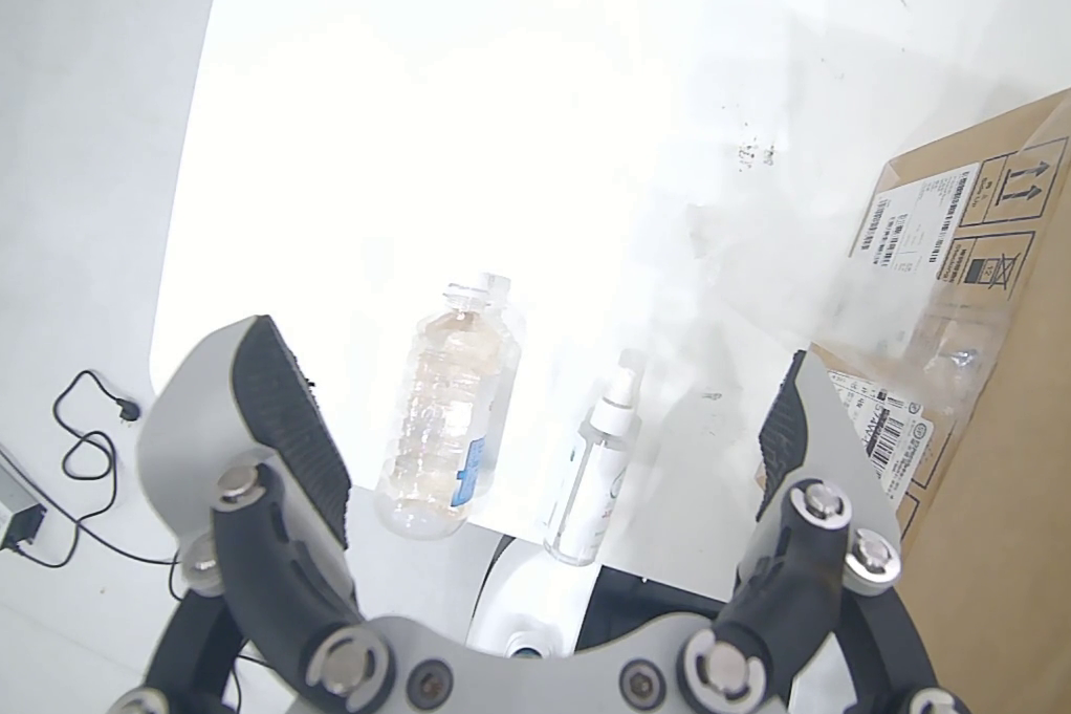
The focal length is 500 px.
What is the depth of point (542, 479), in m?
0.377
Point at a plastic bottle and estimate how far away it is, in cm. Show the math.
Pixel: (429, 478)
Edges: (413, 537), (478, 285)
Apparent size = sqrt((478 - 413)^2 + (537 - 285)^2) = 260 px
Real size: about 17.2 cm
Depth = focal length * real size / apparent size = 500 * 17.2 / 260 = 33.1 cm
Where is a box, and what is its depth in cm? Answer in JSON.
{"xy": [1044, 406], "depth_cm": 13.2}
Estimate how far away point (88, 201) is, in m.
1.031
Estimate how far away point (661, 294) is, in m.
0.350
